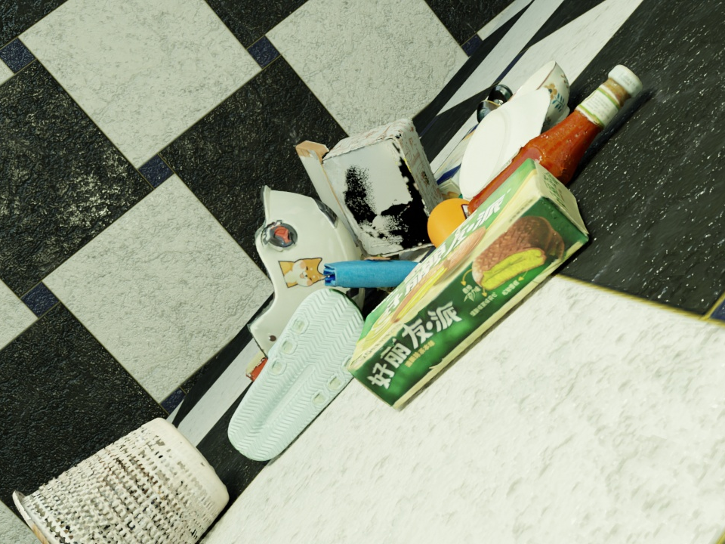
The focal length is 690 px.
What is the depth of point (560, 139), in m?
0.666
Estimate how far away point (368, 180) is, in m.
0.996
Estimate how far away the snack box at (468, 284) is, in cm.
63.3
